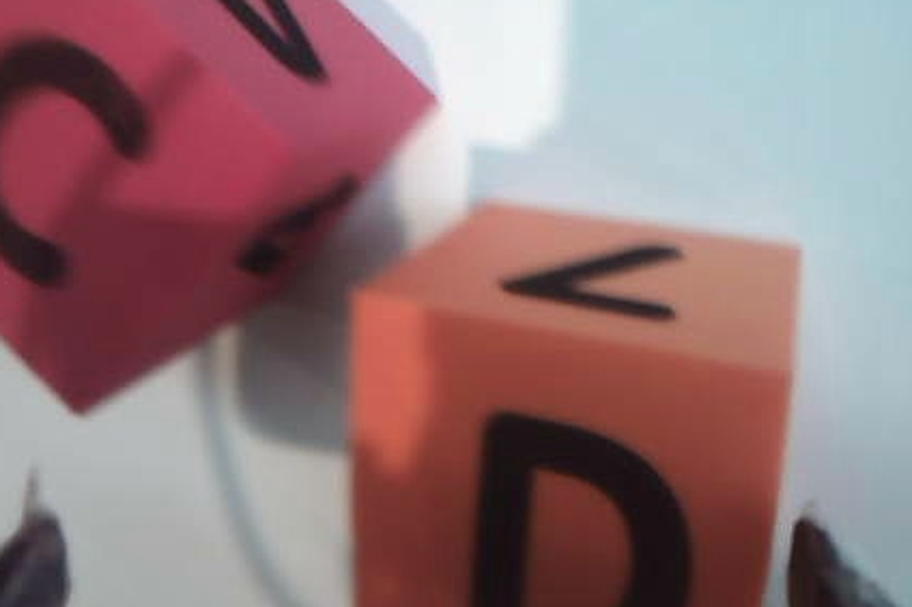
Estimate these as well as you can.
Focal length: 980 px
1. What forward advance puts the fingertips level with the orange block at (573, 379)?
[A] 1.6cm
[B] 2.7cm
A
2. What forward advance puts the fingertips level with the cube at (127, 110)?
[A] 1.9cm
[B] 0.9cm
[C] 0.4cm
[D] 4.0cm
D
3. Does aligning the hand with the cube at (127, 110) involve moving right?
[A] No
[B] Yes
A
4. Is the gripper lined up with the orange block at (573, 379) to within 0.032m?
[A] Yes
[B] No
A
